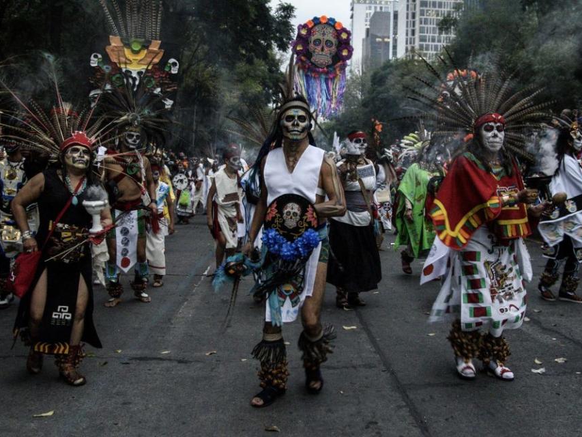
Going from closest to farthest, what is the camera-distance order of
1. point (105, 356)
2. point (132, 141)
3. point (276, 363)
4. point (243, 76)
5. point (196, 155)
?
point (276, 363) → point (105, 356) → point (132, 141) → point (196, 155) → point (243, 76)

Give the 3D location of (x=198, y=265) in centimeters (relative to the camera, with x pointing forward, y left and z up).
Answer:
(1080, 149, -75)

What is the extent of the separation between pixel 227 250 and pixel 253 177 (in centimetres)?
410

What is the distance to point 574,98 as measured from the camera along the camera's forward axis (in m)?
17.6

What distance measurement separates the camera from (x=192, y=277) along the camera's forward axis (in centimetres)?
962

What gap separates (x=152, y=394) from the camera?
475 cm

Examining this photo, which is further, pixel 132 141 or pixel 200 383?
pixel 132 141

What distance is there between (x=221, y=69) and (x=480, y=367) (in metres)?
25.2

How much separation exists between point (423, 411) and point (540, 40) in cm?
1817

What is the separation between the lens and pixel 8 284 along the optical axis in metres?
5.12

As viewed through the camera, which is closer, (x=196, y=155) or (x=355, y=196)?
(x=355, y=196)

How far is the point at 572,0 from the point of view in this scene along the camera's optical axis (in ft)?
60.0

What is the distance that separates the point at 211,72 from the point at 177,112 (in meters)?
4.16

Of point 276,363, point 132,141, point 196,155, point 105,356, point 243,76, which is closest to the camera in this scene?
point 276,363

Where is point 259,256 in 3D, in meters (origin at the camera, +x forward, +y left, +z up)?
(4.72, 0.22, -0.27)

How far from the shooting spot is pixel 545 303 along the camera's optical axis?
25.5ft

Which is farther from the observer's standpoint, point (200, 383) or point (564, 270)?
point (564, 270)

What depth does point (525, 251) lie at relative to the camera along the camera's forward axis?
5.33 metres

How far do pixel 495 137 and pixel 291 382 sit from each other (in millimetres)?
2407

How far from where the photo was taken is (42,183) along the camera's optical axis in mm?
5124

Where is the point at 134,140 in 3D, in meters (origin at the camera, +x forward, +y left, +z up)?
(7.67, 1.79, 0.90)

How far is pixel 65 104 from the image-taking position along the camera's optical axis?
5874mm

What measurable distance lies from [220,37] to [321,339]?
22.1 metres
